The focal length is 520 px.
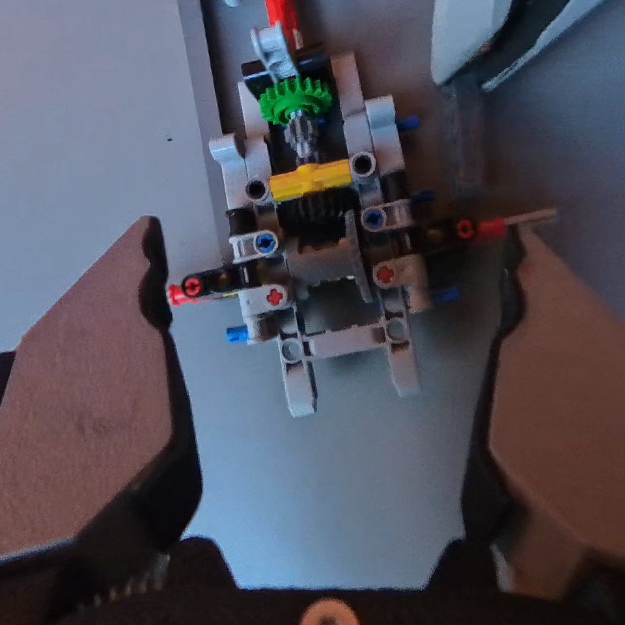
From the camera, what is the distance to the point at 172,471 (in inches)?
2.88

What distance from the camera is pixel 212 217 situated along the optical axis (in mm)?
183

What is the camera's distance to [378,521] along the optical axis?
17.3cm

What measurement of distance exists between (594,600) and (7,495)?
7.1cm

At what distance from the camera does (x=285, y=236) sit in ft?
0.507

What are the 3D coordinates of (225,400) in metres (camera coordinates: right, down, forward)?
(-0.029, 0.029, 0.182)

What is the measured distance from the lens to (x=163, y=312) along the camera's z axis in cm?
10.9

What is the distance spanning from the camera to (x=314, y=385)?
6.38 inches

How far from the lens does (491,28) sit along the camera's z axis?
129 mm

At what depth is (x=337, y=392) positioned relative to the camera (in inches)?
6.90

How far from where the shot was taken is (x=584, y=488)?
0.068 meters

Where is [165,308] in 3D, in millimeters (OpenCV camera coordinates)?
(-30, -1, 110)

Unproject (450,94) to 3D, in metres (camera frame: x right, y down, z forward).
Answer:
(0.047, -0.073, 0.167)
